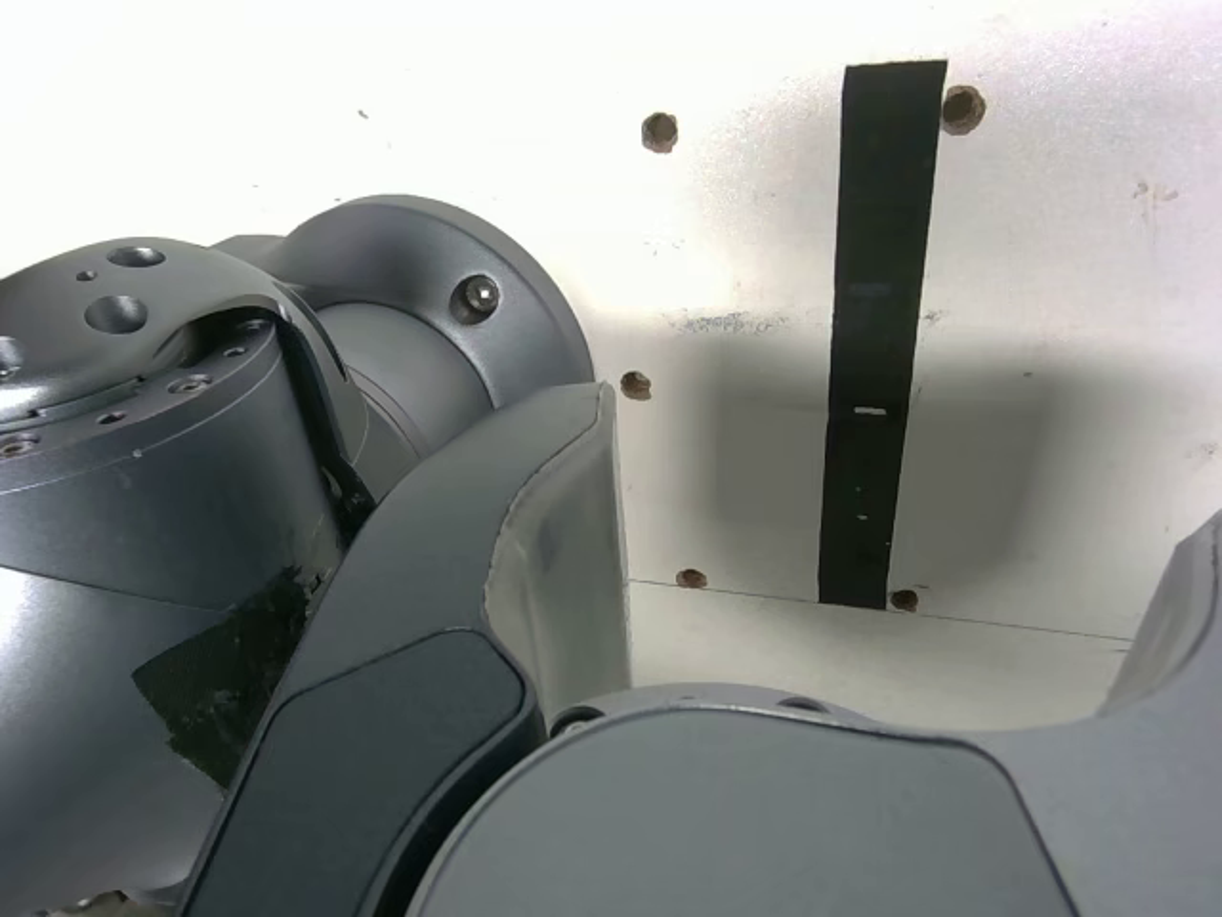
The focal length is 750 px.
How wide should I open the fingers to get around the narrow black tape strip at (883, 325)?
2.0cm
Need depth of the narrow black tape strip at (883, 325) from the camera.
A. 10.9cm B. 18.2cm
B
